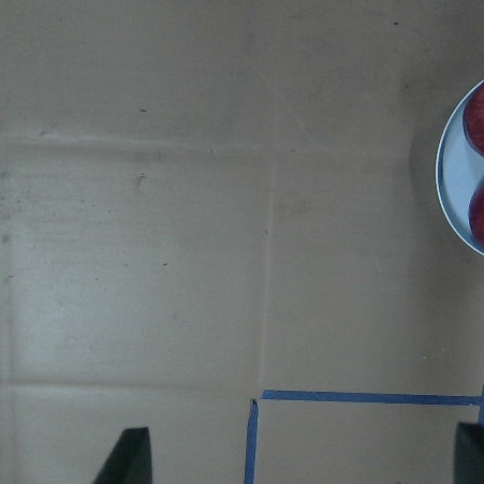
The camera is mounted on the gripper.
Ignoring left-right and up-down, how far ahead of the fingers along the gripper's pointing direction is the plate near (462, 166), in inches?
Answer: approximately 12.2 in
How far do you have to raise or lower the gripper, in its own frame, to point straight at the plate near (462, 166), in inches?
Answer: up by 4.5 in
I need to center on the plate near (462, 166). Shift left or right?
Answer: right
